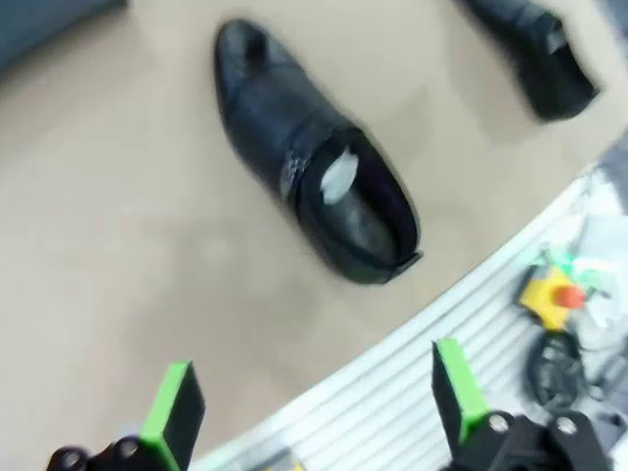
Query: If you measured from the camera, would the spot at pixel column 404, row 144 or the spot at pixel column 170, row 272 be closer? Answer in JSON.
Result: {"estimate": "spot at pixel column 170, row 272"}
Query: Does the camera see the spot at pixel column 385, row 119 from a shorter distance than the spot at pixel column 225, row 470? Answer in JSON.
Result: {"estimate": true}
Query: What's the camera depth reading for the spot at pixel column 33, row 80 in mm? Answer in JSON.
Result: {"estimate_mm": 321}
